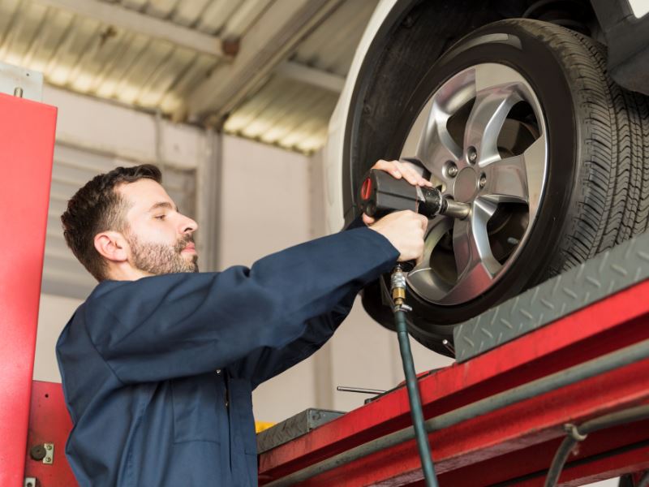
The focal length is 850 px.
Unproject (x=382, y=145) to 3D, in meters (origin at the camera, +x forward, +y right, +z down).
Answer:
(2.12, 0.14, -0.24)

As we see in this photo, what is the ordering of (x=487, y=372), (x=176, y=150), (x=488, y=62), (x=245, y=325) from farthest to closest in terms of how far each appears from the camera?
1. (x=176, y=150)
2. (x=488, y=62)
3. (x=245, y=325)
4. (x=487, y=372)

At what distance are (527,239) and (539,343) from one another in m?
0.45

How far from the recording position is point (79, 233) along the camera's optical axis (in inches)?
79.6

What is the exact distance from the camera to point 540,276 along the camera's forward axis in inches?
58.9

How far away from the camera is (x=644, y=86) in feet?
4.57

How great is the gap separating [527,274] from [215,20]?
3.90 metres

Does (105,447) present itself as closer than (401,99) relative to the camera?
Yes

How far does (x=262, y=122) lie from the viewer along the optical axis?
234 inches

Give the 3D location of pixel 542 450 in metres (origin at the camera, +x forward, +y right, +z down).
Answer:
(1.54, 0.39, 0.37)

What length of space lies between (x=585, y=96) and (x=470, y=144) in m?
0.28

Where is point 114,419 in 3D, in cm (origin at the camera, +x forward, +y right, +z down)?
(159, -39, 33)

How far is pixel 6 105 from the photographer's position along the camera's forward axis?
1.86m

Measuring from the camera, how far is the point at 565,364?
1160 millimetres

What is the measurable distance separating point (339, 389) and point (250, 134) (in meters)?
4.55

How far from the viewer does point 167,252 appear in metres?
1.88

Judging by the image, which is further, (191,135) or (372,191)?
(191,135)

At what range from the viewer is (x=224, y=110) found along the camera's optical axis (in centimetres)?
557

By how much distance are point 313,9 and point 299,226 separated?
167 centimetres

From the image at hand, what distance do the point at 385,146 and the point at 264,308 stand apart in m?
0.82

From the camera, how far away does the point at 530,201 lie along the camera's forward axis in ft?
5.11

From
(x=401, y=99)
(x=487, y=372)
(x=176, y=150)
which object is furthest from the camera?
(x=176, y=150)

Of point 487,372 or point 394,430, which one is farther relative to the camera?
point 394,430
